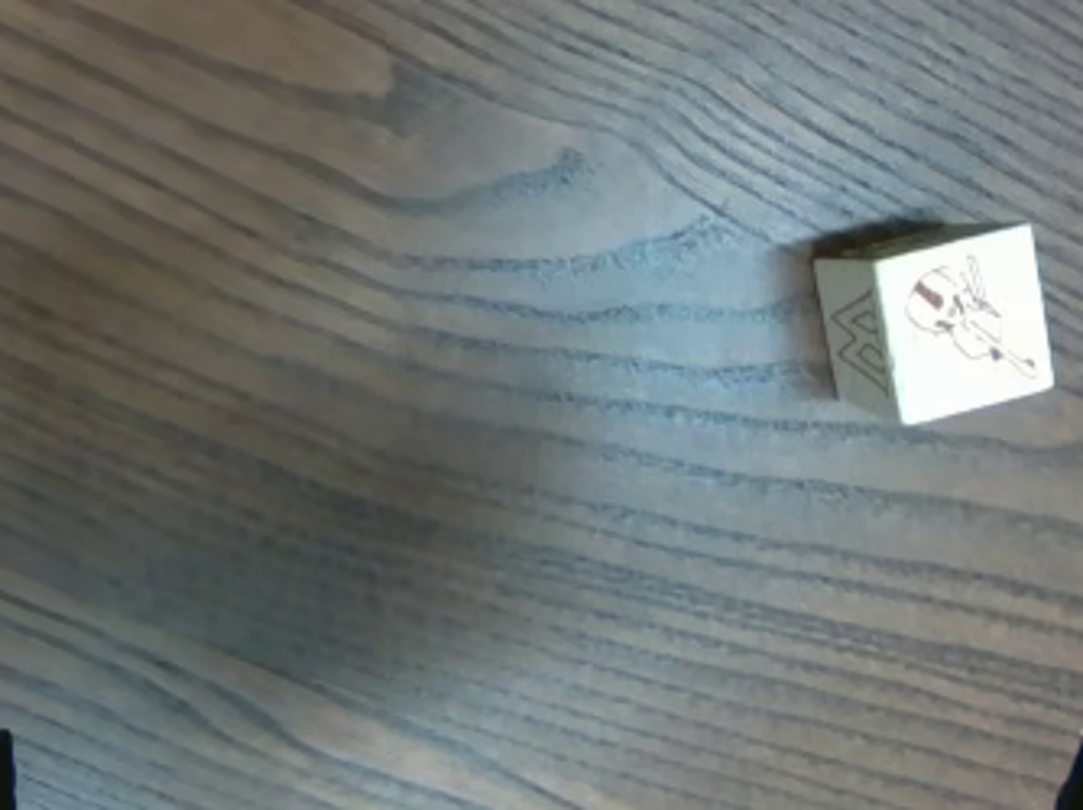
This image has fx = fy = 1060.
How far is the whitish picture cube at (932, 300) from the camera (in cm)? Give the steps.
True span: about 3.3 cm
Edges: (920, 234), (953, 412)
Apparent span = sqrt((953 - 920)^2 + (412 - 234)^2) = 181 px
Depth = focal length * true span / apparent span = 1060 * 3.3 / 181 = 19.3 cm
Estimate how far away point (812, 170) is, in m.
0.213
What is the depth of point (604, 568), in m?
0.221
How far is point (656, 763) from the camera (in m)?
0.229
